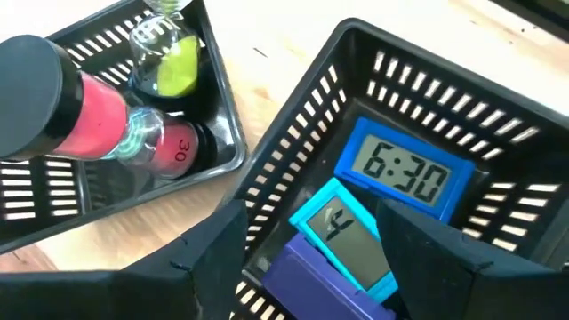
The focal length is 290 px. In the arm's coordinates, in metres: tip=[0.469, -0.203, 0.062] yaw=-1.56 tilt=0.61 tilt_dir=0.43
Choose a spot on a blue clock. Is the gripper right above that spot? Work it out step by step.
Blue clock: at (408, 178)
Going straight down, the gripper lands at: (334, 210)
Gap right in the picture: about 0.038 m
Gap up in the picture: about 0.016 m
Picture right, in the arm's axes = (cos(yaw), sin(yaw)) = (cos(-1.56), sin(-1.56)) = (0.011, -1.000)
Picture up, in the arm's axes = (-sin(yaw), cos(yaw)) = (1.000, 0.011)
Move = gap right * picture right + gap up * picture up = 0.038 * (0.011, -1.000) + 0.016 * (1.000, 0.011) = (0.016, -0.038) m
New position = tip + move = (0.469, -0.203) + (0.016, -0.038) = (0.485, -0.241) m
Length of the move = sqrt(0.016^2 + (-0.038)^2) = 0.041 m
Lined up (within 0.02 m)? 0.041 >= 0.02, so no
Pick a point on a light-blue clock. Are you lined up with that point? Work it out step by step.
Light-blue clock: at (342, 233)
Going straight down, the gripper lands at: (334, 210)
Gap right in the picture: about 0.005 m
Gap up in the picture: about -0.012 m
Picture right, in the arm's axes = (cos(yaw), sin(yaw)) = (cos(-1.56), sin(-1.56)) = (0.011, -1.000)
Picture up, in the arm's axes = (-sin(yaw), cos(yaw)) = (1.000, 0.011)
Move = gap right * picture right + gap up * picture up = 0.005 * (0.011, -1.000) + (-0.012) * (1.000, 0.011) = (-0.012, -0.005) m
New position = tip + move = (0.469, -0.203) + (-0.012, -0.005) = (0.457, -0.208) m
Length of the move = sqrt((-0.012)^2 + (-0.005)^2) = 0.013 m
Lined up (within 0.02 m)? 0.013 < 0.02, so yes
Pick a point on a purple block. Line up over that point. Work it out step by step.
Purple block: at (310, 280)
Going straight down, the gripper lands at: (334, 210)
Gap right in the picture: about -0.009 m
Gap up in the picture: about -0.034 m
Picture right, in the arm's axes = (cos(yaw), sin(yaw)) = (cos(-1.56), sin(-1.56)) = (0.011, -1.000)
Picture up, in the arm's axes = (-sin(yaw), cos(yaw)) = (1.000, 0.011)
Move = gap right * picture right + gap up * picture up = -0.009 * (0.011, -1.000) + (-0.034) * (1.000, 0.011) = (-0.034, 0.009) m
New position = tip + move = (0.469, -0.203) + (-0.034, 0.009) = (0.435, -0.194) m
Length of the move = sqrt((-0.034)^2 + 0.009^2) = 0.035 m
Lined up before moving (within 0.02 m)? 0.035 >= 0.02, so no
